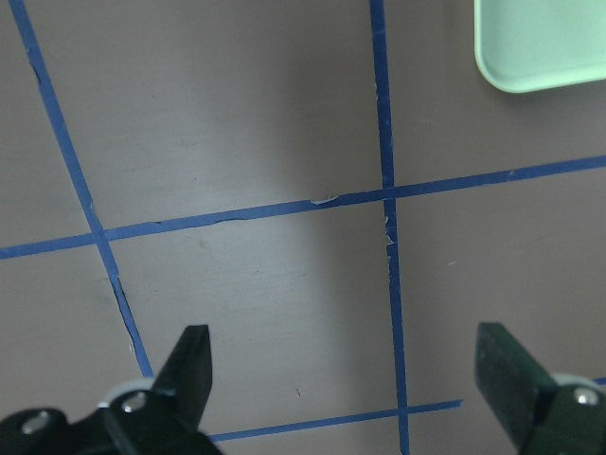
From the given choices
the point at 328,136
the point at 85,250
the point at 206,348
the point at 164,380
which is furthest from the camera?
the point at 85,250

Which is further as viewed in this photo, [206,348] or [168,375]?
[206,348]

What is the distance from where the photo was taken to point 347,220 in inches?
14.51

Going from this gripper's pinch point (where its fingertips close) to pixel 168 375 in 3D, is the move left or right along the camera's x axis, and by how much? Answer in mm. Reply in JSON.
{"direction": "left", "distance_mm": 47}

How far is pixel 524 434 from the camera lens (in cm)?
10.7

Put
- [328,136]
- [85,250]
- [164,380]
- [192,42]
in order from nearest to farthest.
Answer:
[164,380] < [192,42] < [328,136] < [85,250]

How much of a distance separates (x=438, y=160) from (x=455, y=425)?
29.0cm

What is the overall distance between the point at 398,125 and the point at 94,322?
31.2 cm

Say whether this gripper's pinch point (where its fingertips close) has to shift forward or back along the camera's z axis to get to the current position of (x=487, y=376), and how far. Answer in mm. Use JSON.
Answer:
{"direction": "back", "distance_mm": 24}

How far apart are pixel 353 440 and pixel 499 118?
13.70 inches

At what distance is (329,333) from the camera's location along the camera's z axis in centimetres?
41.2

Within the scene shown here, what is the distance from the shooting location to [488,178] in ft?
1.186

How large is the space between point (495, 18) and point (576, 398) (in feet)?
0.961

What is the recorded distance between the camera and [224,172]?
348 millimetres

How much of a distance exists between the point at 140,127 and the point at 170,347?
20.1 cm

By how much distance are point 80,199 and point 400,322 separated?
294mm

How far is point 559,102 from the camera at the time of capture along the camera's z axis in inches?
13.39

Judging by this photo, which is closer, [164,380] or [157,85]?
[164,380]

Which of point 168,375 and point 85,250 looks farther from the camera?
point 85,250

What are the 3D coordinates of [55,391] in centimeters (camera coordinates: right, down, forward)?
(-24.5, 15.9, 42.3)

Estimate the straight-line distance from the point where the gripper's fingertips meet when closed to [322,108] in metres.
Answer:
0.215

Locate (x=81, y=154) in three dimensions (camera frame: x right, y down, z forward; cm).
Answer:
(-17.4, -5.4, 33.7)

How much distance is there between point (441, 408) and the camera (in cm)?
45.6

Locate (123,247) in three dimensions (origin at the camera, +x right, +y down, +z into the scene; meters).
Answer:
(-0.156, 0.018, 0.368)

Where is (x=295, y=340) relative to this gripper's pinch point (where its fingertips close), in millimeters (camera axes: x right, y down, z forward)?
(-25, 68, 253)

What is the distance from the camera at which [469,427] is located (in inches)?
18.45

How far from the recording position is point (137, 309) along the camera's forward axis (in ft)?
1.286
